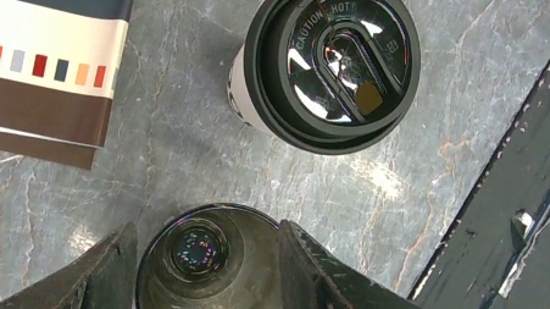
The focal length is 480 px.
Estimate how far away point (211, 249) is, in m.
0.334
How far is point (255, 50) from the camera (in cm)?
22.0
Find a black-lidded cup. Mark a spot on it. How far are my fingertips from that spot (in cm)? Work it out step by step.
Where the fingertips would meet: pixel (206, 232), depth ≈ 14.9 cm
Black-lidded cup: pixel (325, 72), depth ≈ 21.7 cm
Forward = object depth - fingertip depth = 21.7 - 14.9 = 6.8 cm
Right of the fingertips ≈ 5.3 cm
Down from the fingertips ≈ -6.4 cm
Straight-line distance = √(forward² + right² + down²) = √(6.8² + 5.3² + (-6.4)²) = 10.7 cm
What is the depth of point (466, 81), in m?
0.368
